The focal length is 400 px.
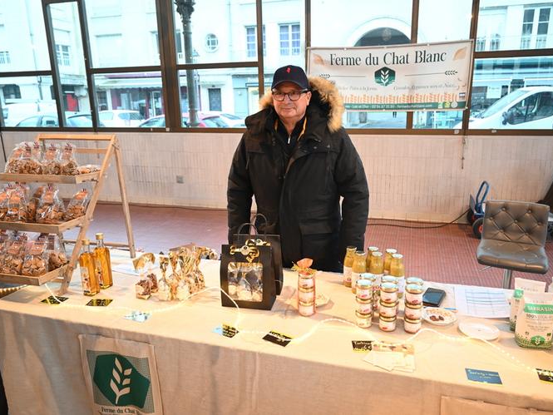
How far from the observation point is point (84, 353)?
1573mm

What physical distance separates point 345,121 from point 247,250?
4001 mm

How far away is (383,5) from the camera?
483 centimetres

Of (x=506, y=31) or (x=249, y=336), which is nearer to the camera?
(x=249, y=336)

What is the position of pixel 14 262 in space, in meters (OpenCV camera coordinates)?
(-1.12, 0.24, 1.77)

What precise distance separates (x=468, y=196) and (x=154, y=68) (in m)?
4.56

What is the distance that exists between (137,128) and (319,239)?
16.1 ft

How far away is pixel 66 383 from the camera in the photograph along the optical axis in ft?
5.45

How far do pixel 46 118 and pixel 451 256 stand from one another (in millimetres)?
6404

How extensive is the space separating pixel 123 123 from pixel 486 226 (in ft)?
17.4

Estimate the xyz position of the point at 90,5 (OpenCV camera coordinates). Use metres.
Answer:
(-2.71, -2.94, 5.98)

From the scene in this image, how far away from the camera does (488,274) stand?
3.56 m

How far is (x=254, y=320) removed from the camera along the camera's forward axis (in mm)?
1515

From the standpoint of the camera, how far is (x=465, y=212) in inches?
194

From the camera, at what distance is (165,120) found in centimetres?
596

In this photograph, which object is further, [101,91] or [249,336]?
[101,91]

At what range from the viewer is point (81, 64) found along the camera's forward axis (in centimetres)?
618

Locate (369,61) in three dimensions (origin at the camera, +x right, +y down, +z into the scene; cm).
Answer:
(113, -176, 486)

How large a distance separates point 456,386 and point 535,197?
439 cm

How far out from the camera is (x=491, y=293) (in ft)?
5.41

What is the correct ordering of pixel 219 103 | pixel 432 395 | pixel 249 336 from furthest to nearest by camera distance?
pixel 219 103, pixel 249 336, pixel 432 395

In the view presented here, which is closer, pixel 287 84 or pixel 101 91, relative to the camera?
pixel 287 84

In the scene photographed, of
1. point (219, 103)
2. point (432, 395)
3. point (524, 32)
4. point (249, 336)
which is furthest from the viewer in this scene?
point (219, 103)
